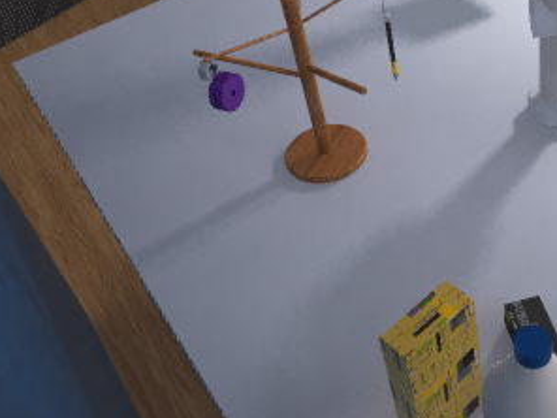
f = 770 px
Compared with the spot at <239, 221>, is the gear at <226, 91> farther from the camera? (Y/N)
N
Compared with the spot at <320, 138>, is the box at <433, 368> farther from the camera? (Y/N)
N
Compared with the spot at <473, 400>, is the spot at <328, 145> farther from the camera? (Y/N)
Y
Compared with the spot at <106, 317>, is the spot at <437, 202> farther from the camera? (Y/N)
N
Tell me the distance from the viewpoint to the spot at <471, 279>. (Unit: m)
1.035
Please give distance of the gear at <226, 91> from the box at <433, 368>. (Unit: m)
0.432
